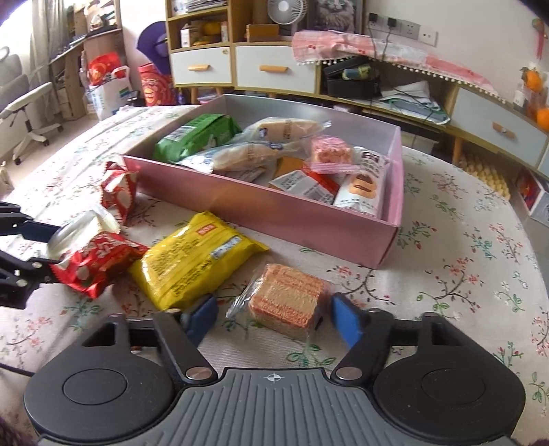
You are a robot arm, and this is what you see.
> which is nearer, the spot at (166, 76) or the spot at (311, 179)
The spot at (311, 179).
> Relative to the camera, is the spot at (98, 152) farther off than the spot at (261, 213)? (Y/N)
Y.
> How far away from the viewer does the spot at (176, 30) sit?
90.0 centimetres.
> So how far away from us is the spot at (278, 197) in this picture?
17.0 centimetres.
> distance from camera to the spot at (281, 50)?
81.8 centimetres.
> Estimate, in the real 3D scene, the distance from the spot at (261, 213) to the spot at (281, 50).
95.6 centimetres.
